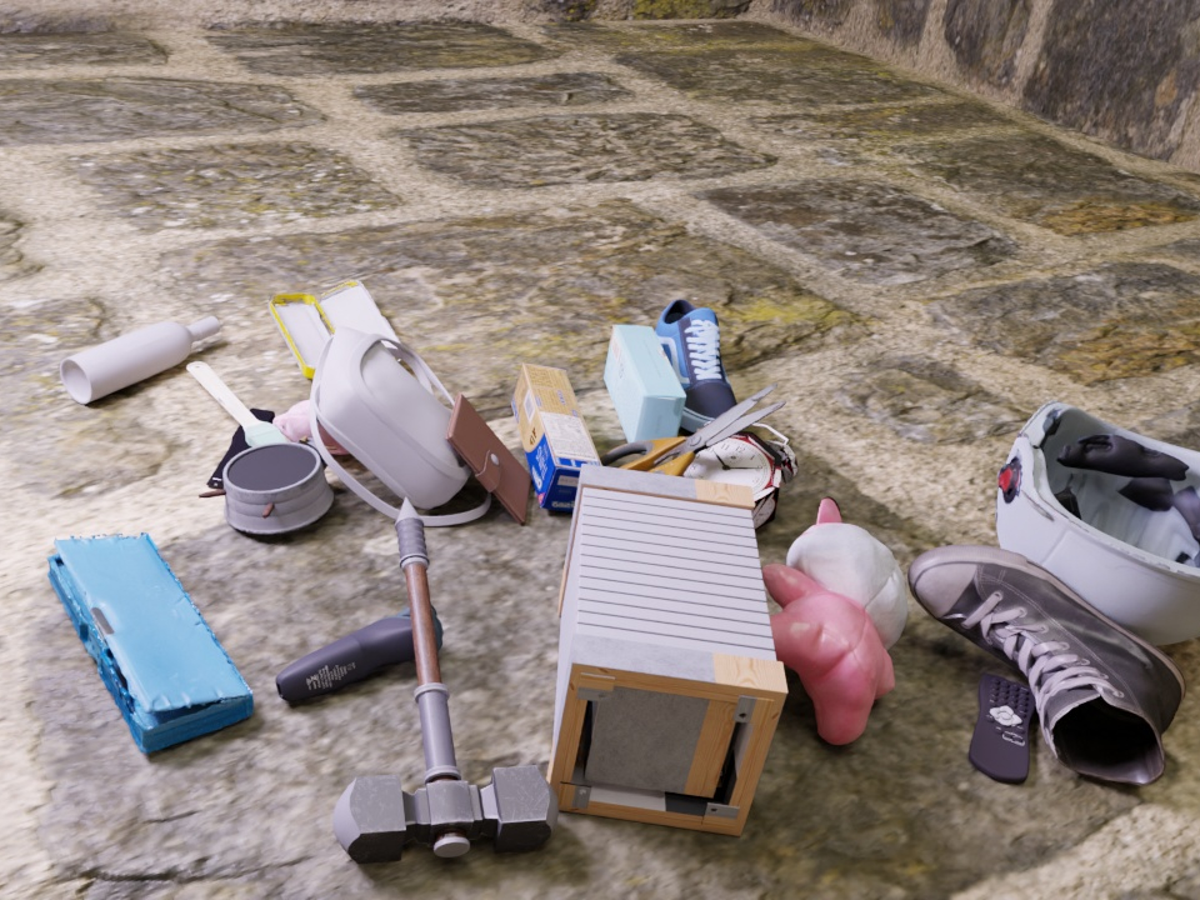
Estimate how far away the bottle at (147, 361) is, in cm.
128.3
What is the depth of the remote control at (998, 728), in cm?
94.2
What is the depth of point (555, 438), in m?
1.179
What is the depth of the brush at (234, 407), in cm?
121.1
